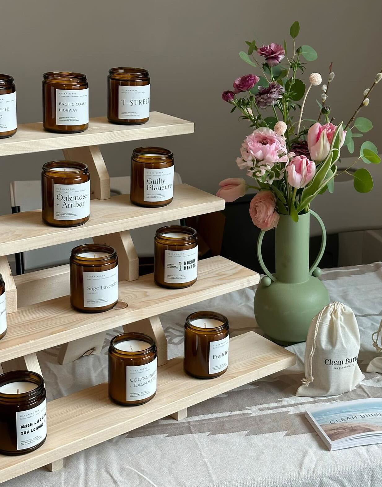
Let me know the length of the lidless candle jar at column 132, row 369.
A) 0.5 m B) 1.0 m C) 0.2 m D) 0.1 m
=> D) 0.1 m
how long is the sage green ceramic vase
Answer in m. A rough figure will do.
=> 0.2 m
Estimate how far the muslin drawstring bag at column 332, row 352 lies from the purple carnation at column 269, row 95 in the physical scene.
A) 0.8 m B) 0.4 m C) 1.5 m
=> B) 0.4 m
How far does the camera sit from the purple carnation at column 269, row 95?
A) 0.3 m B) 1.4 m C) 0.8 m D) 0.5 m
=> B) 1.4 m
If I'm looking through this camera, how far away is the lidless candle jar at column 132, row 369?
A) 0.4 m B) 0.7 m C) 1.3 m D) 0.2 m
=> C) 1.3 m
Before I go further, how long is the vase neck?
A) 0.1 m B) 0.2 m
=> A) 0.1 m
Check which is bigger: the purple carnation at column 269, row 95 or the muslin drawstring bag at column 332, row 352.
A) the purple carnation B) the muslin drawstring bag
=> B) the muslin drawstring bag
